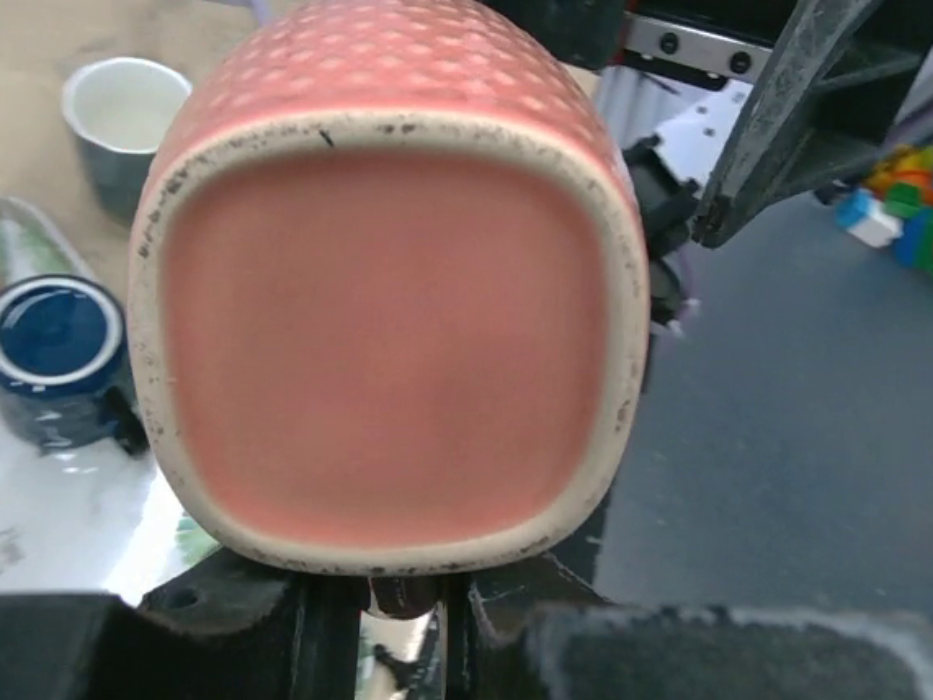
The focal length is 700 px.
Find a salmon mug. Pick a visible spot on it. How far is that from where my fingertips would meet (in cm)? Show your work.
Where the fingertips would meet: pixel (401, 455), depth ≈ 14.8 cm
Salmon mug: pixel (391, 277), depth ≈ 6.6 cm
Ahead = object depth − fingertip depth = 6.6 − 14.8 = -8.2 cm
Right of the fingertips ≈ 0.3 cm
Down from the fingertips ≈ -3.0 cm
Distance = √(ahead² + right² + down²) = √((-8.2)² + 0.3² + (-3.0)²) = 8.7 cm
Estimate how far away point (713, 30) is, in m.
0.194
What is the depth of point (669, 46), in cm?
19.7
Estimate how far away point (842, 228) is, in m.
0.818
